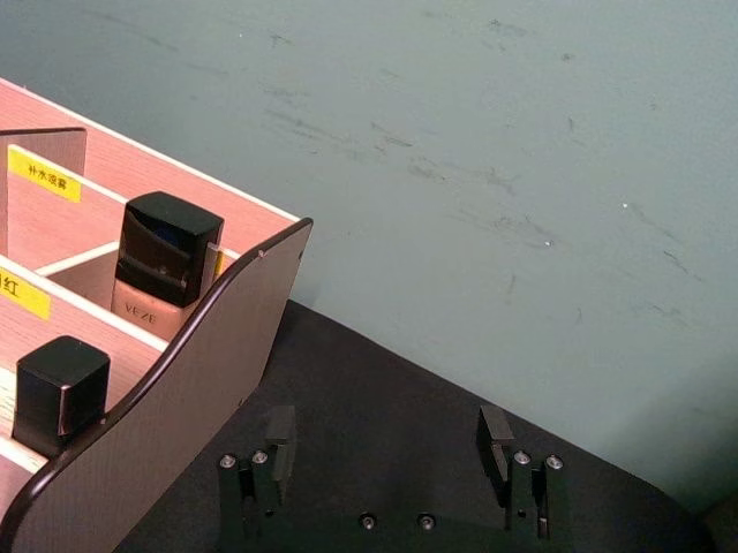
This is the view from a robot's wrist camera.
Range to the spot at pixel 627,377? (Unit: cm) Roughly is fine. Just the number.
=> 39
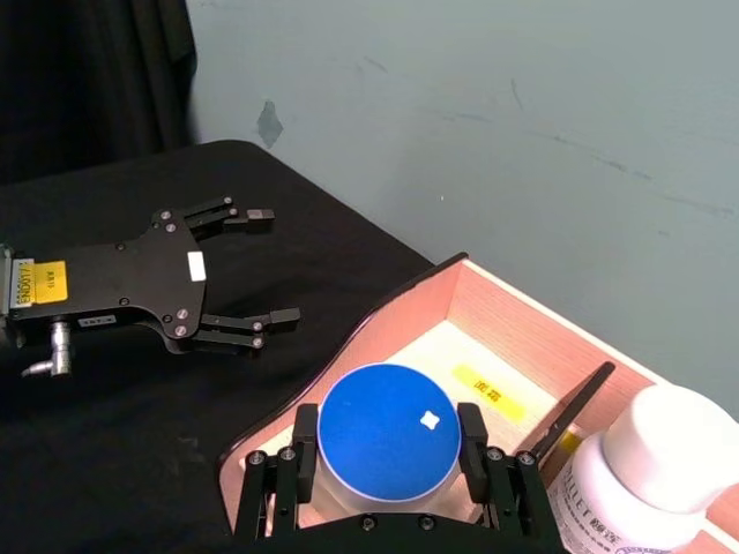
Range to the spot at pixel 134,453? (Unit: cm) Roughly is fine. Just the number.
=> 32
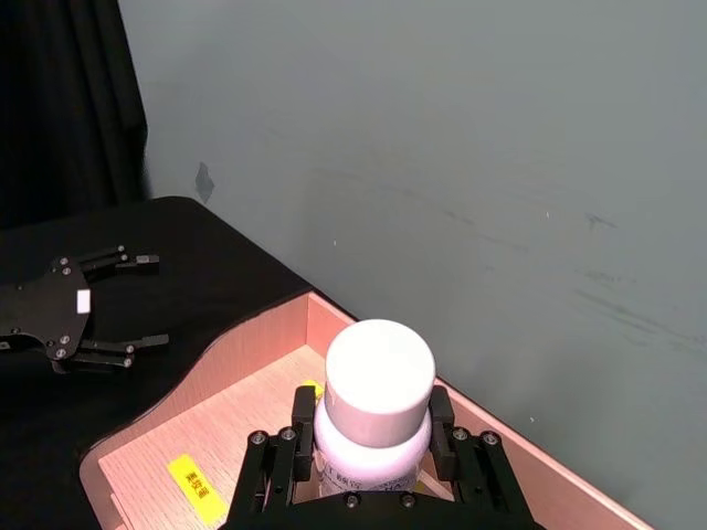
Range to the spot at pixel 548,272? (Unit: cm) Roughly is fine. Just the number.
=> 36
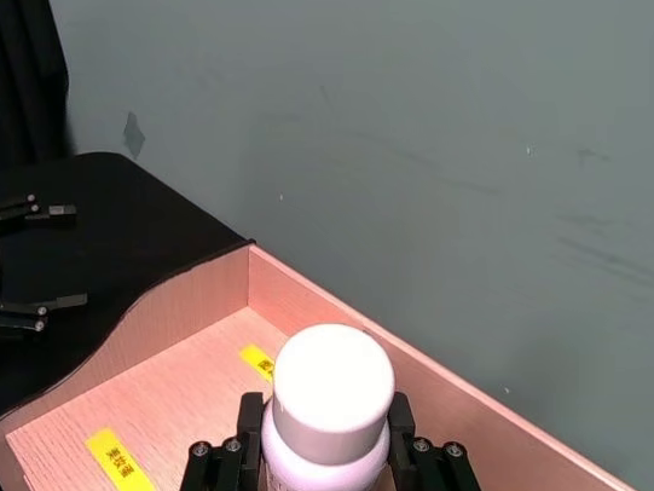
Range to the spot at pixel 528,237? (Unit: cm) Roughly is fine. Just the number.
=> 35
